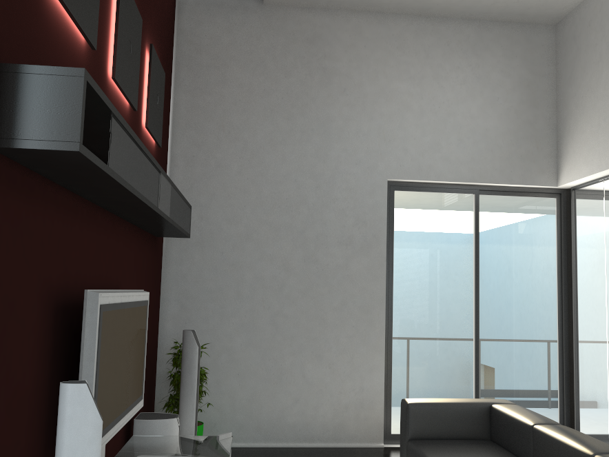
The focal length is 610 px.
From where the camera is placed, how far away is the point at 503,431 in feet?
14.9

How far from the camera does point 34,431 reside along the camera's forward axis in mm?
2689

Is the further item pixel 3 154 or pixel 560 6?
pixel 560 6

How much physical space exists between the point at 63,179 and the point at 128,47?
1.58 metres

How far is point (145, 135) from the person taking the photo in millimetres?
4977

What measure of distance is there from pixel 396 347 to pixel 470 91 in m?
2.82

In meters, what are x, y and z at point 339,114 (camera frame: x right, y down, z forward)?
(0.37, -1.19, 6.37)

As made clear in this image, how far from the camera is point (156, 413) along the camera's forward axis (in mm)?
4829

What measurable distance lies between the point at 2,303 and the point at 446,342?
4.87 meters

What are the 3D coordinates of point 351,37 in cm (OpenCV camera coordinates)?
(50, -202, 646)

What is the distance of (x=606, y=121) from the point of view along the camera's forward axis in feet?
18.3

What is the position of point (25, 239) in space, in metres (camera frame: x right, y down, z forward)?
(-1.13, 0.04, 2.50)

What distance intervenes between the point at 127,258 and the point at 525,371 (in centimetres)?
429

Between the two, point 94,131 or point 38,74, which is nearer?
point 38,74

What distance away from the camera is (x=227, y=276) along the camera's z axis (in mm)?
6110

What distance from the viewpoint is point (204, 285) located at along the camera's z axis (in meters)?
6.09

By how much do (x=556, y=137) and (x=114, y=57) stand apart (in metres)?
4.79

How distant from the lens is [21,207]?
245cm

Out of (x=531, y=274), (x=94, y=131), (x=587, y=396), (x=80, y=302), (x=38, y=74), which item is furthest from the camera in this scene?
(x=531, y=274)

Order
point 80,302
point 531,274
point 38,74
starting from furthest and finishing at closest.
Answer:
point 531,274, point 80,302, point 38,74

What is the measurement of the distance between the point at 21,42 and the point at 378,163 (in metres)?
4.38

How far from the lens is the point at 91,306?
9.54ft

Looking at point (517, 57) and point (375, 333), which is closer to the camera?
point (375, 333)
